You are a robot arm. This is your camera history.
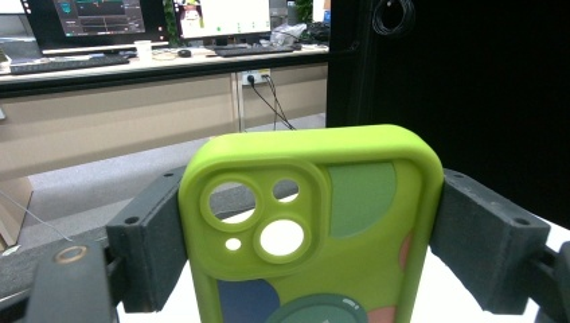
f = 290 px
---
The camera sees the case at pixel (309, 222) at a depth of 8 cm.
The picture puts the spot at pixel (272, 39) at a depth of 194 cm.
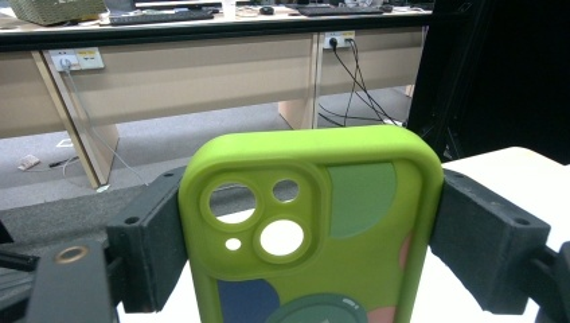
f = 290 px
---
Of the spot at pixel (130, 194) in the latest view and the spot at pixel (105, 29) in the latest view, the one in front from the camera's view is the spot at pixel (105, 29) in the latest view.
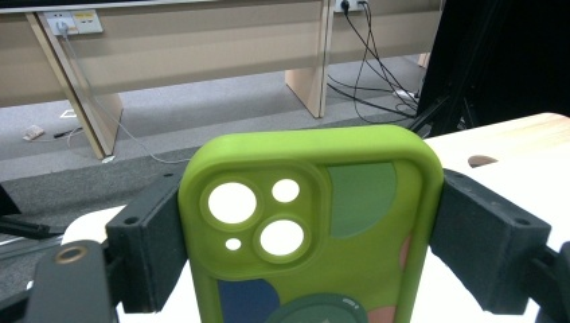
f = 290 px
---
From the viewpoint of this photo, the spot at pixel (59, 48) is 120 cm away.
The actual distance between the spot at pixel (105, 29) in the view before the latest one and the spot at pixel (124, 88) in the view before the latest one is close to 58 cm.
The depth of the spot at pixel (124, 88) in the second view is 137 cm.
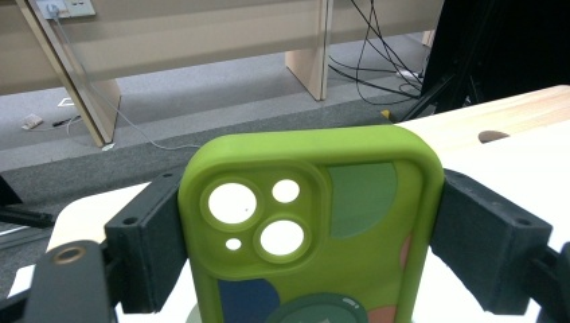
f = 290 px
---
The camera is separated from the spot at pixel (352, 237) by 8 cm.
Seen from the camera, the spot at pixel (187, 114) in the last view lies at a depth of 176 cm.
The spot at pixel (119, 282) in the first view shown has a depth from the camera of 6 cm.
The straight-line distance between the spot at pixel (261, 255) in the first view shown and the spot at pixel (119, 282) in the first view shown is 3 cm.
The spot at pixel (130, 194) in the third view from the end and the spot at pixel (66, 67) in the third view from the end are 66 cm apart.
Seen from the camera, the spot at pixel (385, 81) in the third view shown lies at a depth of 216 cm.
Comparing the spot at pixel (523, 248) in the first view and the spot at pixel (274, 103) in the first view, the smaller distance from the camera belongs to the spot at pixel (523, 248) in the first view.
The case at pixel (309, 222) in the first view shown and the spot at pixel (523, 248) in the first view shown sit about 5 cm from each other.
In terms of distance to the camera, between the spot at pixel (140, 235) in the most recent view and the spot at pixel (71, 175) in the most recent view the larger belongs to the spot at pixel (71, 175) in the most recent view.
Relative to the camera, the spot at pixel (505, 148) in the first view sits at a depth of 102 cm.
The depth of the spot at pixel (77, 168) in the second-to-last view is 150 cm.
